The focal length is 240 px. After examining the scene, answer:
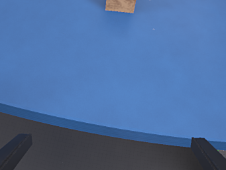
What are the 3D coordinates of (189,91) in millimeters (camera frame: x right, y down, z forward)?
(74, 7, 224)

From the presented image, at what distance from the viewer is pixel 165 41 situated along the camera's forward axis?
0.25m

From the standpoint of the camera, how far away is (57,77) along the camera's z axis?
219 mm

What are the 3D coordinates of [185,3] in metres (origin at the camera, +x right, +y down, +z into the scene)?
(0.094, -0.105, 0.289)

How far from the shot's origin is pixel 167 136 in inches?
8.03

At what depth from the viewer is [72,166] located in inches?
39.04

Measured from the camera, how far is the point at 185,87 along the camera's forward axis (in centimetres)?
22.6

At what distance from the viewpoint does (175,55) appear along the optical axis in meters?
0.24

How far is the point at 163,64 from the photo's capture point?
237mm

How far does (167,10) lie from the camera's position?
0.28 meters

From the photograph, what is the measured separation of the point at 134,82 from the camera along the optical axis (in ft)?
0.73
